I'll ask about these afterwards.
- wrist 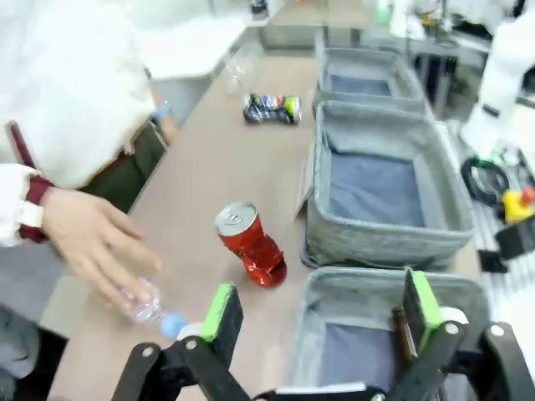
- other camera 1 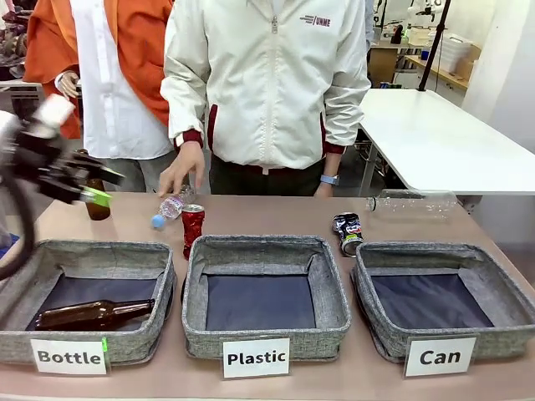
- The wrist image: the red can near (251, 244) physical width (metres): 0.044
